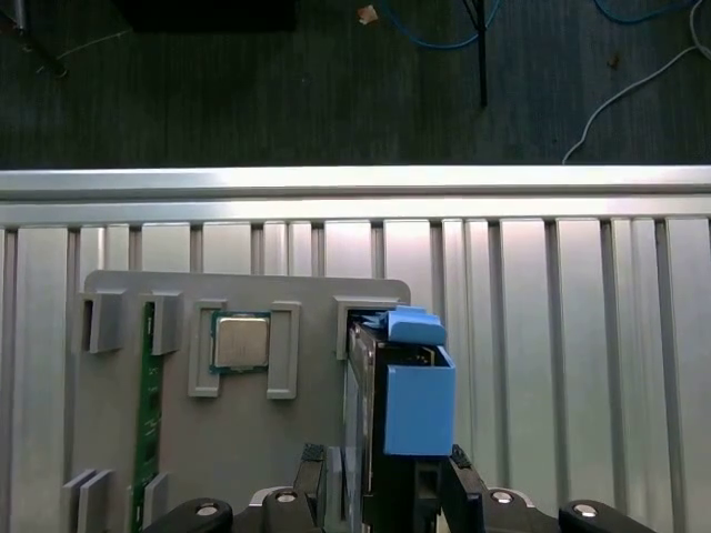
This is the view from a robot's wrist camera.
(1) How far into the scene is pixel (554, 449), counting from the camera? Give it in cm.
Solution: Depth: 28.9 cm.
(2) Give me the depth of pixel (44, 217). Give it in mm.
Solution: About 280 mm.
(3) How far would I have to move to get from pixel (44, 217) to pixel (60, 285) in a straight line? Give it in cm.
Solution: That's roughly 4.6 cm.
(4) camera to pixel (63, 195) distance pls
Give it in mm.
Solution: Roughly 284 mm from the viewpoint.
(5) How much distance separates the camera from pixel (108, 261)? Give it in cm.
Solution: Close to 28.0 cm.
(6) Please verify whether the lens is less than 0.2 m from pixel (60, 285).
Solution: No
